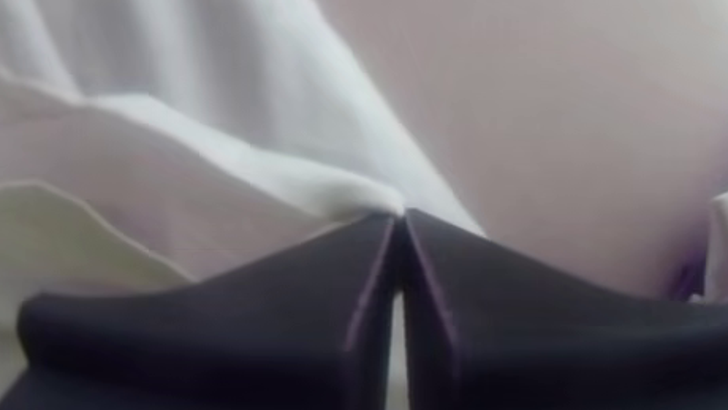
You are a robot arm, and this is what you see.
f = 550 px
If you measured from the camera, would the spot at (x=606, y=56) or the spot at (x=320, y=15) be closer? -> The spot at (x=320, y=15)
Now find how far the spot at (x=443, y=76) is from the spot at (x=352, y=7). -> Roughly 4.6 centimeters
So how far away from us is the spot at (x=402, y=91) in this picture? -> Roughly 20.7 centimeters
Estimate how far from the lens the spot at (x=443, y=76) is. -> Roughly 21.1 centimeters
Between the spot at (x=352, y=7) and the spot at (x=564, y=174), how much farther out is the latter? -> Roughly 3.2 centimeters
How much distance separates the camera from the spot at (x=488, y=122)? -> Roughly 21.8 centimeters
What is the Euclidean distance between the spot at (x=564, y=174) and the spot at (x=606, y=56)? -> Roughly 6.3 centimeters
